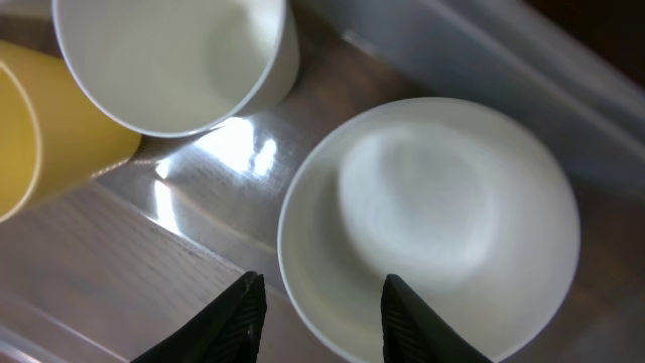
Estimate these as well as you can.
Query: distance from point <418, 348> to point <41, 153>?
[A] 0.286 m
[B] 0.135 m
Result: [B]
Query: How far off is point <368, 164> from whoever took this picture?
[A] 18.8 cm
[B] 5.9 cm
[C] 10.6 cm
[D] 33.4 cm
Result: [A]
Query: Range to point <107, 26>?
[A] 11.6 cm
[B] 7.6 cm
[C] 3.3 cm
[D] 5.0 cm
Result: [A]
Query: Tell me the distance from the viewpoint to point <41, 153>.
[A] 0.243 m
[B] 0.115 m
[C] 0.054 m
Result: [B]
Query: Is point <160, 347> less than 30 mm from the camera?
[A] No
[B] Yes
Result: [A]
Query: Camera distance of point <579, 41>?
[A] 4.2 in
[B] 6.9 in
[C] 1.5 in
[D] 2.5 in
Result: [B]
